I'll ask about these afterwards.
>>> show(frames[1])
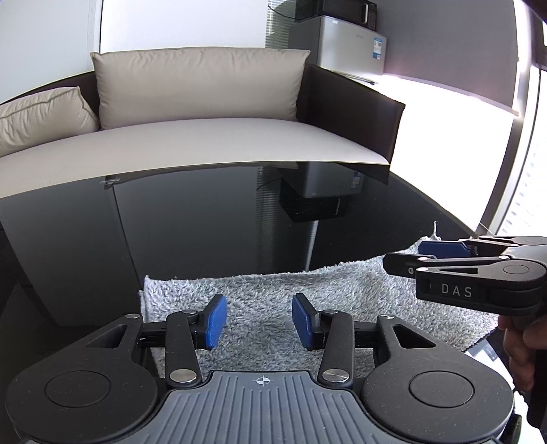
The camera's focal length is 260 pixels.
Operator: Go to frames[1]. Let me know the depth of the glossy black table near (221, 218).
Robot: around 29.4 cm
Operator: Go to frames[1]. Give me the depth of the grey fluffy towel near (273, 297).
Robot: around 18.9 cm
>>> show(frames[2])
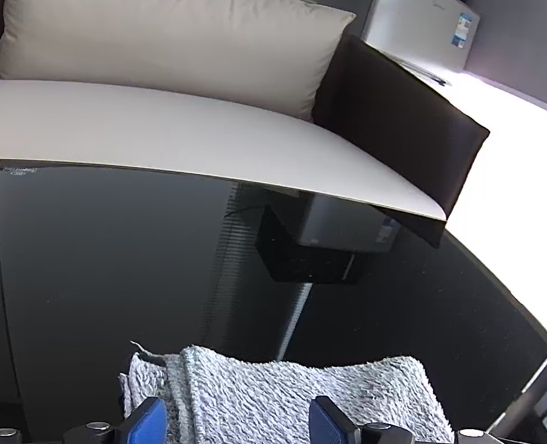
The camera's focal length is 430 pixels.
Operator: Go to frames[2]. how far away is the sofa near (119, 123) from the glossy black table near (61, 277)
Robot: around 50.2 cm
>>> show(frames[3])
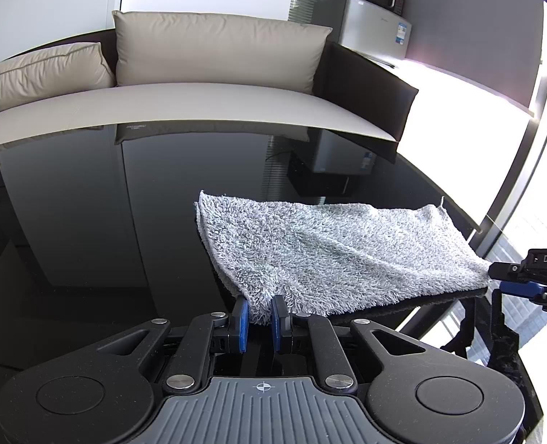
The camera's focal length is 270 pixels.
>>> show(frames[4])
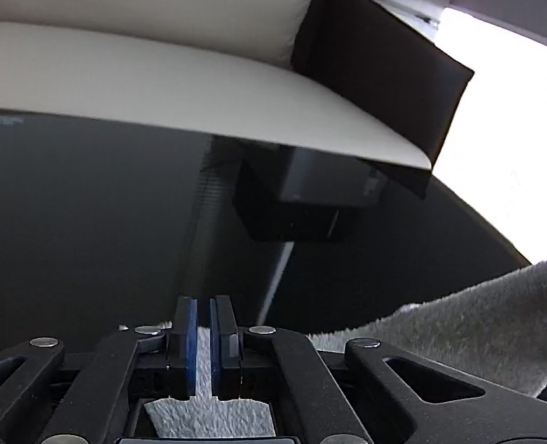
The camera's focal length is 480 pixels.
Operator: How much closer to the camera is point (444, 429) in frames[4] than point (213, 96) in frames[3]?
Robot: 72.9 cm
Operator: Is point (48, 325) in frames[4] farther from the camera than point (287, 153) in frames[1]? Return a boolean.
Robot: false
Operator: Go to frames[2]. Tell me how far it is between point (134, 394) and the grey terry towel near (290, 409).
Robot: around 7.8 cm
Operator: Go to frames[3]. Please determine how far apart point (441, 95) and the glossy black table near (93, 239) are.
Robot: around 158.5 cm
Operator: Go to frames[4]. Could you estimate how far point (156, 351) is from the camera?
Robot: around 10.3 cm
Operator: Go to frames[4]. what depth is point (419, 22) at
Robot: around 154.5 cm
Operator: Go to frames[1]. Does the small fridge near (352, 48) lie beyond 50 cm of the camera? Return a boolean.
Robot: true
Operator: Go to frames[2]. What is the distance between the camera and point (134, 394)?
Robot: around 18.6 cm
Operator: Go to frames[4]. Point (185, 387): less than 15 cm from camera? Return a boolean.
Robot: true
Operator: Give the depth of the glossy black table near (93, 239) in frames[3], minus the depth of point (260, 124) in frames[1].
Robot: -71.2 cm
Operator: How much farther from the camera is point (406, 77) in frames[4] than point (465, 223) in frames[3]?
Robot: 66.7 cm
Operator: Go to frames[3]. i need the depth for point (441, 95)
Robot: around 114.1 cm
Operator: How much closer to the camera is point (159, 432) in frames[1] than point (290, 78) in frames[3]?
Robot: 107.7 cm
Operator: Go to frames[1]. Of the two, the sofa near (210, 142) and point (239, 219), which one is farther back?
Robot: the sofa near (210, 142)
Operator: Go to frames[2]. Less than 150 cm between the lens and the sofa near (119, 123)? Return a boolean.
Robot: true
